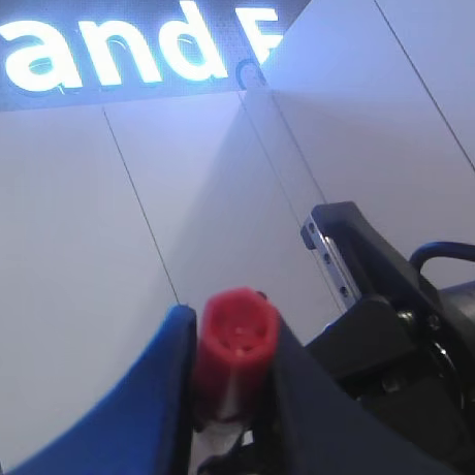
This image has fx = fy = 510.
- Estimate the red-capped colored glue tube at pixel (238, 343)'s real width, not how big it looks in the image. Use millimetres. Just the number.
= 12
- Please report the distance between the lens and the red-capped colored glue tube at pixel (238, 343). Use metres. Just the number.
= 0.079
